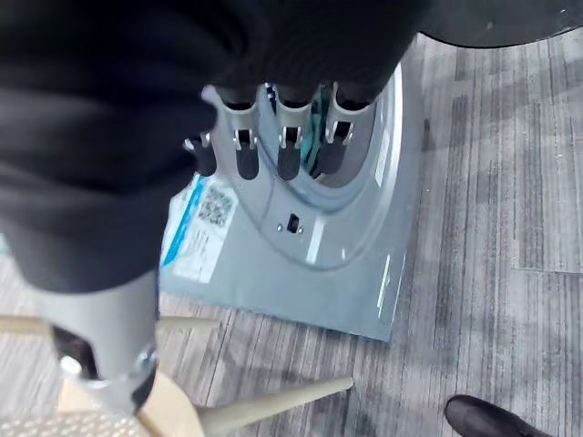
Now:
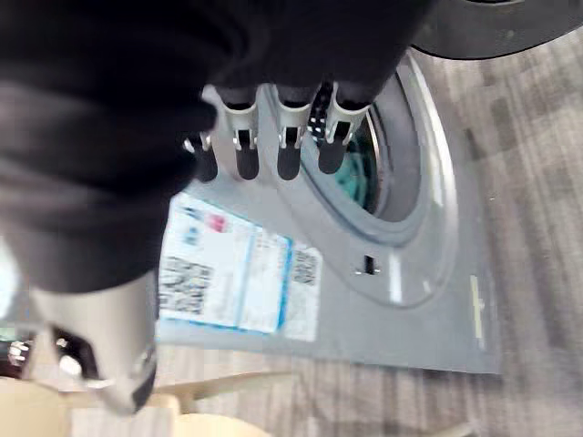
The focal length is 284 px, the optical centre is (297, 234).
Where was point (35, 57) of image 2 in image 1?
[63, 65]
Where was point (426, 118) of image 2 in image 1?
on the gripper
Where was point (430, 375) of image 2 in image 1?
on the gripper
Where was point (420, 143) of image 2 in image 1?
on the gripper
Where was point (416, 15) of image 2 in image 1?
on the gripper
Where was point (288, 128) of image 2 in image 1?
on the gripper
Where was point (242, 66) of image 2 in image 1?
on the gripper
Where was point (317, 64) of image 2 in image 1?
on the gripper
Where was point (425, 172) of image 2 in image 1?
on the gripper
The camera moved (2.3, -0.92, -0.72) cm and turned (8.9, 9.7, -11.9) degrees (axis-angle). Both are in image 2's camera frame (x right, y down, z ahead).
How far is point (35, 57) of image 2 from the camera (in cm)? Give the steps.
Same point in image 1: (63, 65)
Lens distortion: small
With the camera's turn undone = (63, 65) rotated by (-8.9, -9.7, 11.9) degrees = (39, 49)
Shift in y = 49 - 57 = -8 px, too small to triangulate
Depth by eye ≈ 63.5 cm
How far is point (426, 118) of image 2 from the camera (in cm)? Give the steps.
Same point in image 1: it moves with the camera, so can't triangulate
Depth by eye ≈ 5.0 cm
